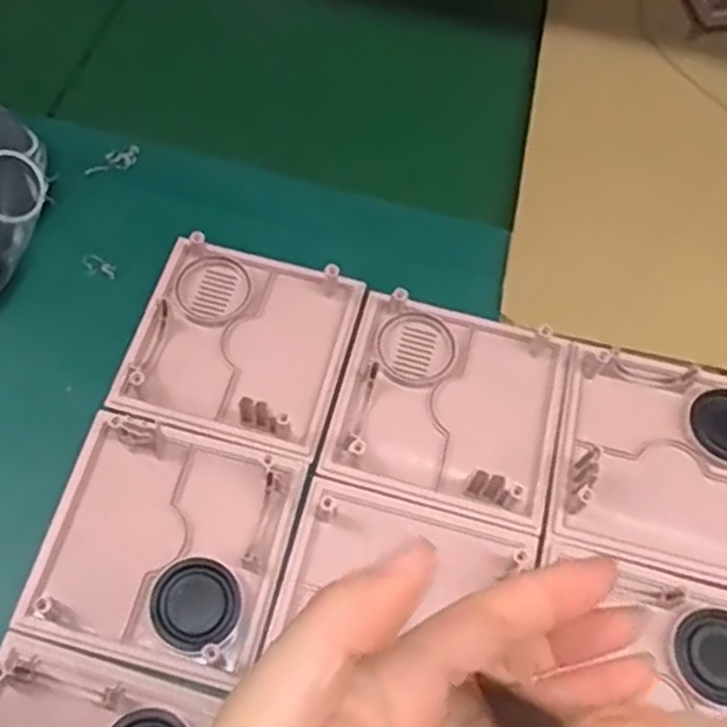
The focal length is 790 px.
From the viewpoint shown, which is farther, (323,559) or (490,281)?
(490,281)

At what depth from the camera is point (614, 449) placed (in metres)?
0.400

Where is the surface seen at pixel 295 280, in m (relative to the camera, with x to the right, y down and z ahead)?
(-0.038, -0.045, 0.427)

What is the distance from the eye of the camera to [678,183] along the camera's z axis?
0.477 metres

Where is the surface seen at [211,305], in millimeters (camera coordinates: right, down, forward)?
(-82, -30, 416)

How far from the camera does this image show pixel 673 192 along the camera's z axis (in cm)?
47.4

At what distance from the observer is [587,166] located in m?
0.479

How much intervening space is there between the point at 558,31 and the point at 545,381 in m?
0.269

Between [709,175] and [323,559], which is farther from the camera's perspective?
[709,175]

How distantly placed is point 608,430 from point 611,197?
146 mm

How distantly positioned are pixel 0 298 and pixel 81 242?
0.180ft

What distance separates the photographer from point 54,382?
40.4cm

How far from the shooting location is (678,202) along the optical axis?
0.471m

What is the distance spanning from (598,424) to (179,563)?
0.214 meters

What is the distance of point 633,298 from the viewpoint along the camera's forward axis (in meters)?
0.447

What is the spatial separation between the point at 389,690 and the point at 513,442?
0.729ft

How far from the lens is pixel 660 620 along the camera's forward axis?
354 millimetres

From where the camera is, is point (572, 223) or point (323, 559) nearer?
point (323, 559)

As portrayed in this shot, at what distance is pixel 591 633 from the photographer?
0.775ft

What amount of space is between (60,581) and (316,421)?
0.140 m

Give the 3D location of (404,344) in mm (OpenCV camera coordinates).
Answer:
(20, -9, 413)
